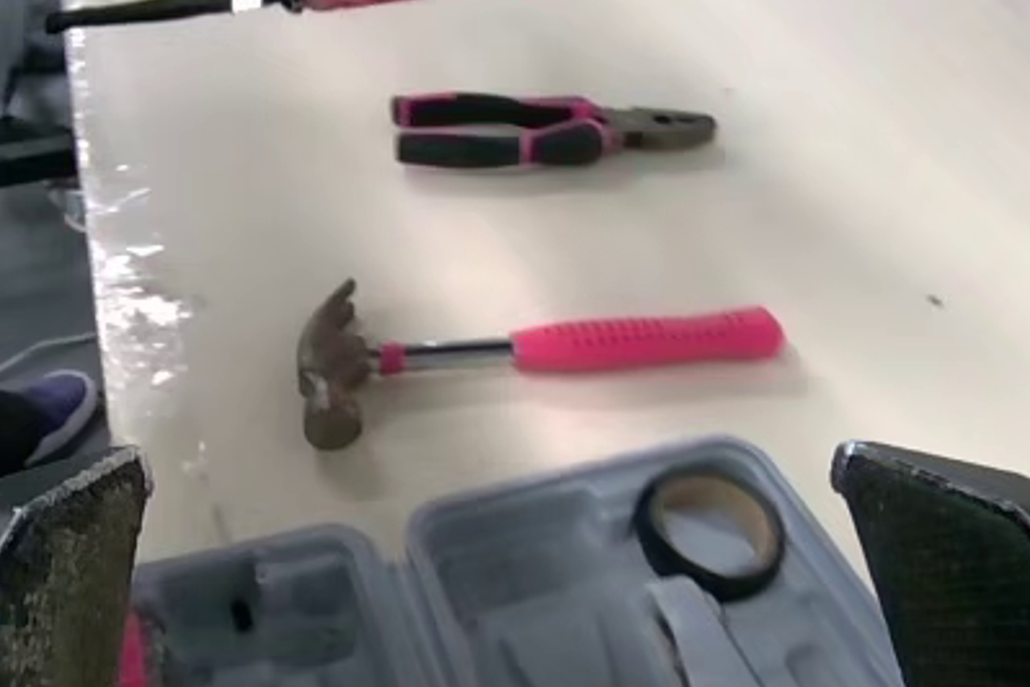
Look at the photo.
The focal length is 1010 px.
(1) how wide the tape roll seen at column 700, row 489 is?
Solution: 4.4 cm
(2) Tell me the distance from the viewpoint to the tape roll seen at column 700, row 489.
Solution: 30.8 cm
